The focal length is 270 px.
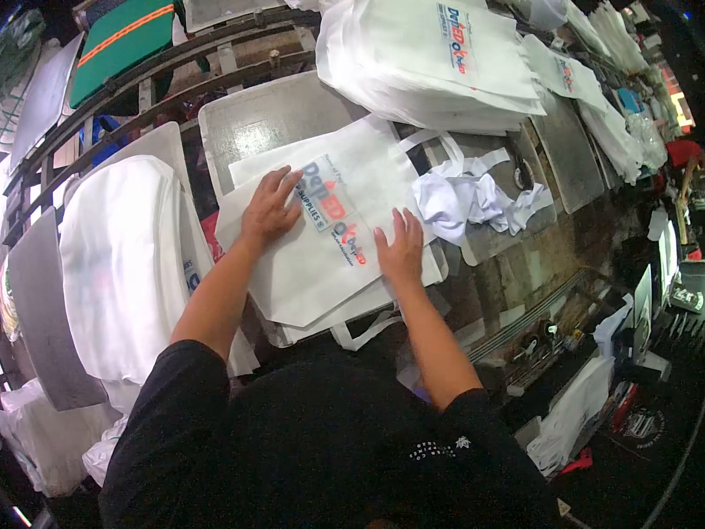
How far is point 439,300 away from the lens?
4.579ft

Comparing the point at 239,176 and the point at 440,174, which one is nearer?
the point at 239,176

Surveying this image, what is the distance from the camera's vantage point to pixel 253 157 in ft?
1.586

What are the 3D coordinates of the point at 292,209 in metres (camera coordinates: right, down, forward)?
(-0.109, -0.099, 0.478)

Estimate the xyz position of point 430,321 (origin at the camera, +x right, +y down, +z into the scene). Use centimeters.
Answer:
(12.3, 9.0, 41.0)

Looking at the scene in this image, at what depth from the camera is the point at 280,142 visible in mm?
496

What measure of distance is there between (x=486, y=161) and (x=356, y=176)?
13.47 inches

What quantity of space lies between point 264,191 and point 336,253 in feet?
0.581

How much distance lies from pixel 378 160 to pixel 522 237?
1.421 ft

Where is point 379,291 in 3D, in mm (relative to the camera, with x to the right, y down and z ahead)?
(54, 54, 536)

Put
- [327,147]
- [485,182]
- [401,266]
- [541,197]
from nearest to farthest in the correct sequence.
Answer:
[401,266] → [327,147] → [485,182] → [541,197]

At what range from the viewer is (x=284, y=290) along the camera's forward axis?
0.488 meters

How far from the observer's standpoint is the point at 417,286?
0.449 meters

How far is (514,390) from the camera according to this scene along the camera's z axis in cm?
148.2

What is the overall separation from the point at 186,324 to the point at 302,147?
39.0 centimetres

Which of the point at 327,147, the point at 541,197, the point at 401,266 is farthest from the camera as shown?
the point at 541,197

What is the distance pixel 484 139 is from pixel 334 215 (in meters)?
0.440

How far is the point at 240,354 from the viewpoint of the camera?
1.521 ft

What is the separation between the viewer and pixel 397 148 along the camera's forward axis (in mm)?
532

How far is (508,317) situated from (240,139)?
173.5 centimetres

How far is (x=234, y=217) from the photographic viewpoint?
46.4 cm

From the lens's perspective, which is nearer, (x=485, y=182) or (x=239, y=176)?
(x=239, y=176)

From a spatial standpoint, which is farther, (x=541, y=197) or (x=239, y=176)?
(x=541, y=197)
